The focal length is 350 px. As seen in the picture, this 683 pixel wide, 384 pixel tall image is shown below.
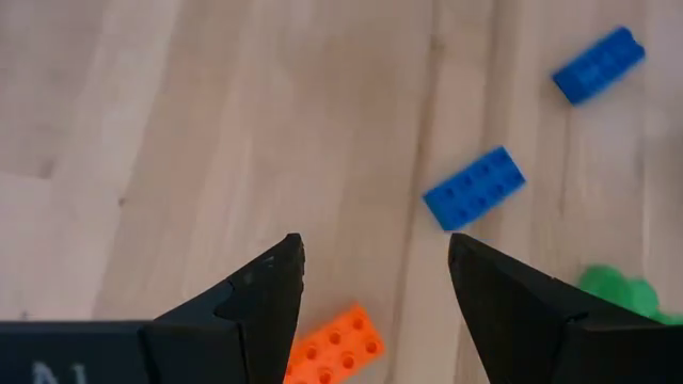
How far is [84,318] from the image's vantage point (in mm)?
207

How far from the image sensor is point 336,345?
202 millimetres

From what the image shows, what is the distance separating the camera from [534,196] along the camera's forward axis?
0.26 m

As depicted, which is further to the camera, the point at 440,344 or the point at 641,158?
the point at 641,158

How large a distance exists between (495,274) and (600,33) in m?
0.32

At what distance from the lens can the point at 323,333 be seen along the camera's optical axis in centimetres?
20.4

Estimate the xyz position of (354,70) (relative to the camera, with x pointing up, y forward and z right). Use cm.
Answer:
(9.3, 25.6, 0.8)

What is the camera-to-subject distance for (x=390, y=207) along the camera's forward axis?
0.794 feet

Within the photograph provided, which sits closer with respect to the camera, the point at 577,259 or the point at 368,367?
the point at 368,367

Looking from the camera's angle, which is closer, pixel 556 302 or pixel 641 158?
pixel 556 302

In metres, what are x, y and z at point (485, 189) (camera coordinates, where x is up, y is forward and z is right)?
(0.004, 0.230, 0.094)

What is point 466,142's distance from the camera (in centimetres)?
25.8

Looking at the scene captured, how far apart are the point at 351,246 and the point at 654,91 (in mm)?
288

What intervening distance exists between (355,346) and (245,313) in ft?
0.52

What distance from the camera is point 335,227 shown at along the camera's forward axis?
235 mm

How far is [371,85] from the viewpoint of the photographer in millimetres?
255

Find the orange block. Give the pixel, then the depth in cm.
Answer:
(332, 347), 20.2 cm

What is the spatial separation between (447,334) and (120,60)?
292 mm
